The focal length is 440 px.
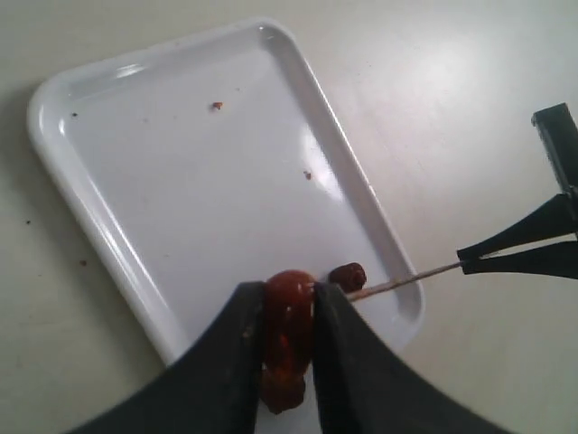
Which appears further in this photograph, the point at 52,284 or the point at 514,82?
the point at 514,82

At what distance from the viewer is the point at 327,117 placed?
336 millimetres

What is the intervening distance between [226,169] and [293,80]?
0.093 m

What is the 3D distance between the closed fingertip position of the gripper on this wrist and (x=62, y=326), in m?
0.151

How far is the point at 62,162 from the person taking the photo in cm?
22.7

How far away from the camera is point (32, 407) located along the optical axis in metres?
0.204

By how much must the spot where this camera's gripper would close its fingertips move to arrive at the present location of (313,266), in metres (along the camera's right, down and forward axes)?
(0.017, 0.017, 0.189)

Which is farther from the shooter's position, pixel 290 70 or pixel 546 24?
pixel 546 24

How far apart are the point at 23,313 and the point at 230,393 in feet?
0.603

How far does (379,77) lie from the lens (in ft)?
1.273

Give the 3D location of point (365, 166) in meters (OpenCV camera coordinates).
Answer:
(0.063, -0.024, 0.357)

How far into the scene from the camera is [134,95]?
0.849 ft

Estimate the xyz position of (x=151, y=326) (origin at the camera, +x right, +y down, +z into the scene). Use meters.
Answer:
(-0.072, 0.069, 0.237)

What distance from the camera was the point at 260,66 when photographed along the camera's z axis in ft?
1.031

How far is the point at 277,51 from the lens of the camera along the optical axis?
0.324 meters

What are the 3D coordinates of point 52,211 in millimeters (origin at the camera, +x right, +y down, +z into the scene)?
(-117, 7, 224)

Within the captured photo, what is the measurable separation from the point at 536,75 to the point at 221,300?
0.501 metres

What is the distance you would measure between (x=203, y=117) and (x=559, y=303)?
0.434m

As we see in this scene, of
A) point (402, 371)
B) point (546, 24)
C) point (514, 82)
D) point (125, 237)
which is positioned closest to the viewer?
point (402, 371)

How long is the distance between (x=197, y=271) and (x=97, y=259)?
0.055 m

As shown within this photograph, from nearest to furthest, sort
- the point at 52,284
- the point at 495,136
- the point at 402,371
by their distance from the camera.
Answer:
1. the point at 402,371
2. the point at 52,284
3. the point at 495,136

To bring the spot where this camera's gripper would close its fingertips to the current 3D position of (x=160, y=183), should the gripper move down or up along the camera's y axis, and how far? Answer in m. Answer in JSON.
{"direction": "up", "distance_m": 0.039}

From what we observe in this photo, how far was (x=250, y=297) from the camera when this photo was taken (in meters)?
0.104

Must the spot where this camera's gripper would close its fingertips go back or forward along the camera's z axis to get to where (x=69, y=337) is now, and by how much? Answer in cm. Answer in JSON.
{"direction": "forward", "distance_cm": 9.9}

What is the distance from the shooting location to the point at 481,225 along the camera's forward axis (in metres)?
0.432

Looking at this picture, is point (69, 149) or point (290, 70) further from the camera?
point (290, 70)

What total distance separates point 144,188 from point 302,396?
151 millimetres
